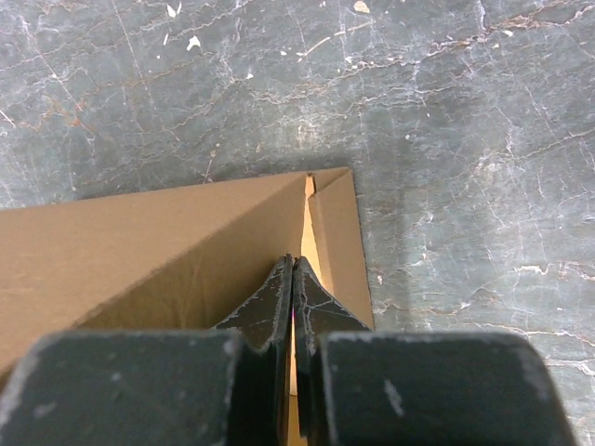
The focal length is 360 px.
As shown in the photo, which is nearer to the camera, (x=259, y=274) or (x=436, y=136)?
(x=259, y=274)

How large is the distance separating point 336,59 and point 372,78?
24 mm

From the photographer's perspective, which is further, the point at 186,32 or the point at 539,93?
the point at 186,32

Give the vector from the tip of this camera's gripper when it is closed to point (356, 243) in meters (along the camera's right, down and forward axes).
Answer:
(0.038, -0.005, 0.074)

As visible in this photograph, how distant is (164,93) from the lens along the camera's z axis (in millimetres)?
257

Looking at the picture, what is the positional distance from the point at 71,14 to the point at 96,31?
2.6 centimetres

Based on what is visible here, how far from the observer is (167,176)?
27.8cm

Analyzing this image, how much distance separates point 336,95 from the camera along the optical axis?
214mm

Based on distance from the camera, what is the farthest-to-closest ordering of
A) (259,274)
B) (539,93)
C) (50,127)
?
(50,127) > (539,93) > (259,274)

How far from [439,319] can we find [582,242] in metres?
0.09

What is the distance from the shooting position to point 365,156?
21.9cm

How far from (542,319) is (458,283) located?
4.9cm

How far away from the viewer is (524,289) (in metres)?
0.21

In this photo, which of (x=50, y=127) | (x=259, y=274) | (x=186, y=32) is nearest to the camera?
(x=259, y=274)

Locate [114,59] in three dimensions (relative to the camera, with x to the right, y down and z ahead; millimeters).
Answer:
(-134, -121, 264)

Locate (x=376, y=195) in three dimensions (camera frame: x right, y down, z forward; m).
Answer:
(0.049, -0.018, 0.223)

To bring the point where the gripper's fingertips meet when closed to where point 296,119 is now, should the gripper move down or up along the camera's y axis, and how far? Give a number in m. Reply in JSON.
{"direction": "up", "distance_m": 0.083}

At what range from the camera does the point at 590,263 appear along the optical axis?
0.629 feet

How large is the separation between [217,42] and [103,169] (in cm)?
14.8

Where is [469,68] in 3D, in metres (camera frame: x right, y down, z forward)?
(0.089, -0.081, 0.186)

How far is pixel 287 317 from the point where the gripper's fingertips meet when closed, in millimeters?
60

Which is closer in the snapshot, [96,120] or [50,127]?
[96,120]

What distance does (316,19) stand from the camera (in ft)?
0.68

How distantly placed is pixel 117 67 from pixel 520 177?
0.911 ft

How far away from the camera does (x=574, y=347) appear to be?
0.21 m

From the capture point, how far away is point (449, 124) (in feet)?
0.65

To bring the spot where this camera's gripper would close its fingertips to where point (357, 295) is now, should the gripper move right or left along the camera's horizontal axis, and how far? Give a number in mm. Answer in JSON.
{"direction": "right", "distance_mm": 38}
